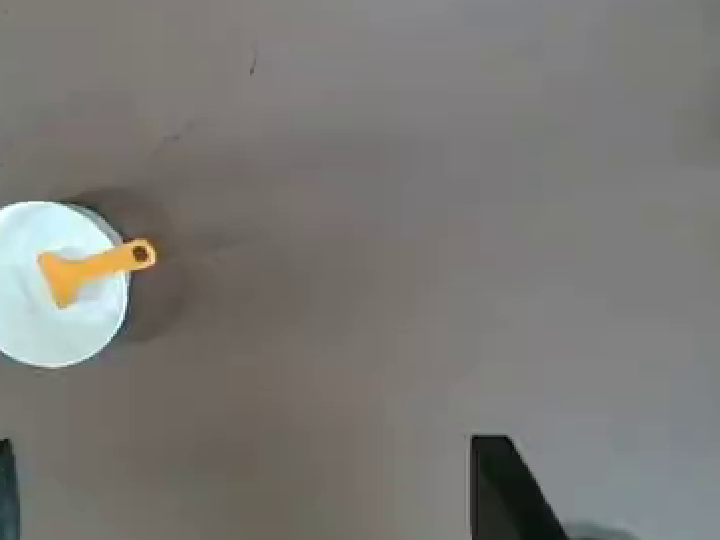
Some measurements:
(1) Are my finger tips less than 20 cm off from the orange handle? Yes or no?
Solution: no
